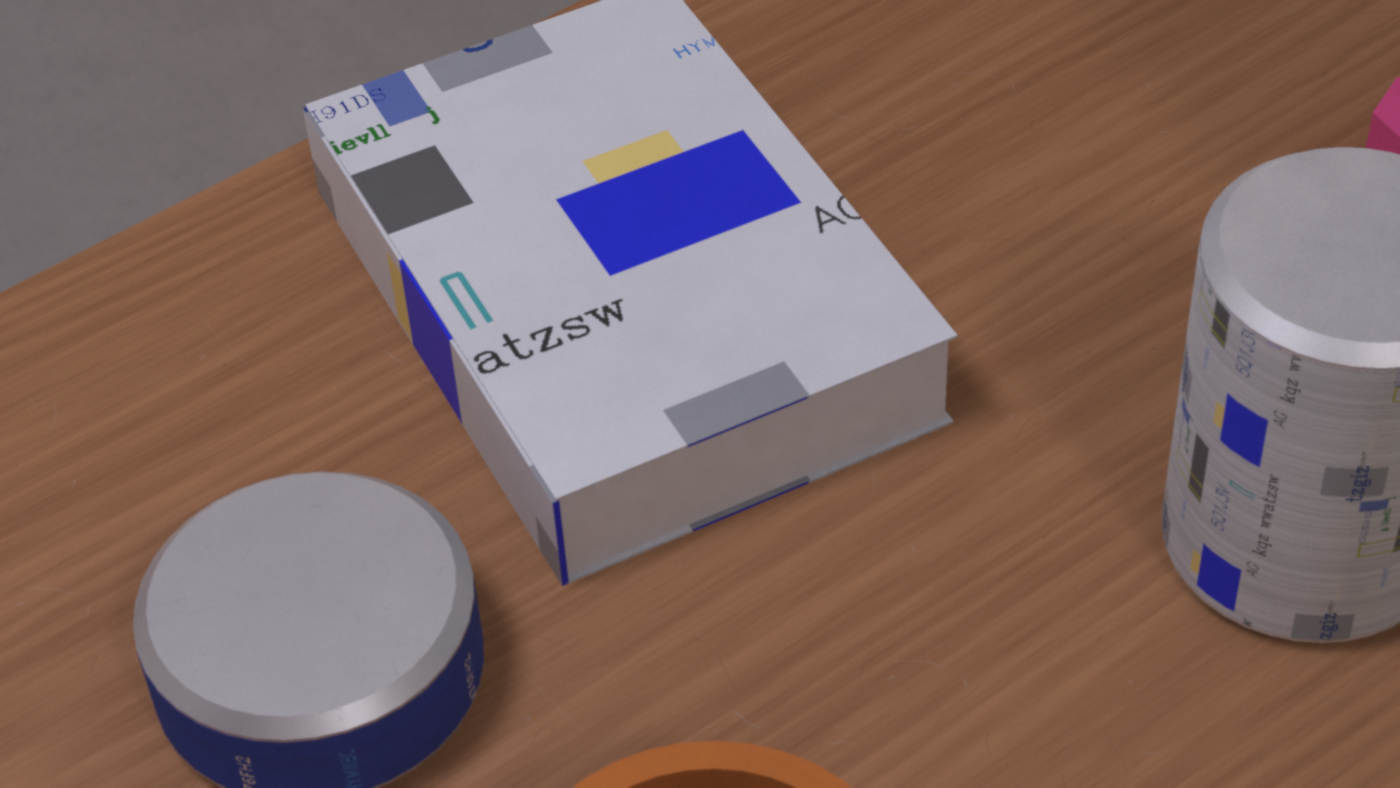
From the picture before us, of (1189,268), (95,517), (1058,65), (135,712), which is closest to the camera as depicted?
(135,712)

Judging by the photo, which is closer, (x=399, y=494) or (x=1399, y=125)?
(x=399, y=494)

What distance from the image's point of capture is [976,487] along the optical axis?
28.46 inches

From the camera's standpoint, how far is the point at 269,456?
2.428ft

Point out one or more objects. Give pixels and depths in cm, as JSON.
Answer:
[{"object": "can", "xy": [310, 634], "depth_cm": 65.3}]

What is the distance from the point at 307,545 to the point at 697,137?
0.587 ft

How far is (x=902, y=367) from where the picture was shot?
2.345 ft

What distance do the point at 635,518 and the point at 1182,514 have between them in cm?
14.2

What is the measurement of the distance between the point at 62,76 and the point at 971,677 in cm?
162.4

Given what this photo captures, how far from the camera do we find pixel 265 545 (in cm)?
67.2

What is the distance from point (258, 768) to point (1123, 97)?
0.352 meters

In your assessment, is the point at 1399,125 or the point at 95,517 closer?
the point at 95,517

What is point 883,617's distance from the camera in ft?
2.276

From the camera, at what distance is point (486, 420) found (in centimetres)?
71.5

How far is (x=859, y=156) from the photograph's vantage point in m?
0.815

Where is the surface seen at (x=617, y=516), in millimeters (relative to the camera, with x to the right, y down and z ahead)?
(-22, 32, 699)

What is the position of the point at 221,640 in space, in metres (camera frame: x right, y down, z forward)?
(-0.117, 0.060, 0.652)

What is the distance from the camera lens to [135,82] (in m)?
2.150
